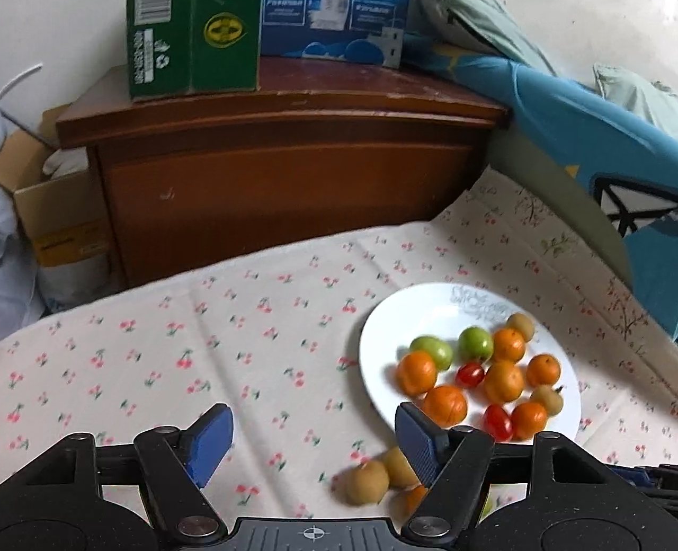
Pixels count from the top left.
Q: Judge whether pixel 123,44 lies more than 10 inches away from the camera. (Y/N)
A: Y
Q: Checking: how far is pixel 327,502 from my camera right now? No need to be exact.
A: Around 9 inches
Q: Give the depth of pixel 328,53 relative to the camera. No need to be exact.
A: Around 21 inches
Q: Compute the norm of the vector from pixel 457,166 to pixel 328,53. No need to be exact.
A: Around 11 inches
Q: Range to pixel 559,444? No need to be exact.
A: Around 3 inches
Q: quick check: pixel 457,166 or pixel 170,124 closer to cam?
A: Pixel 170,124
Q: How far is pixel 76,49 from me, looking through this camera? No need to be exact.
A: Around 20 inches
